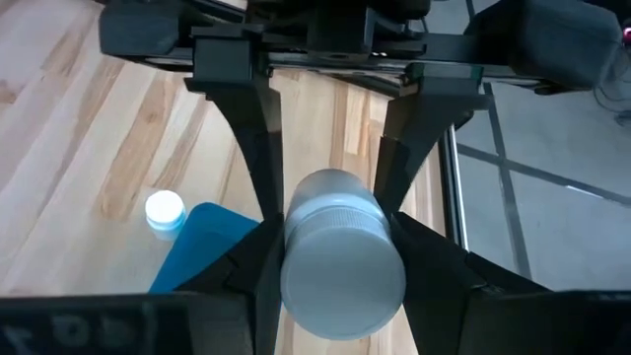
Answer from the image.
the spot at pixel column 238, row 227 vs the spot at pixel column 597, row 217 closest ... The spot at pixel column 238, row 227
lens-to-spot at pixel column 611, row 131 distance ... 103 inches
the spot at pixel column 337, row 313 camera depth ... 4 inches
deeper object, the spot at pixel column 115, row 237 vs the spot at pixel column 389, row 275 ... The spot at pixel column 115, row 237
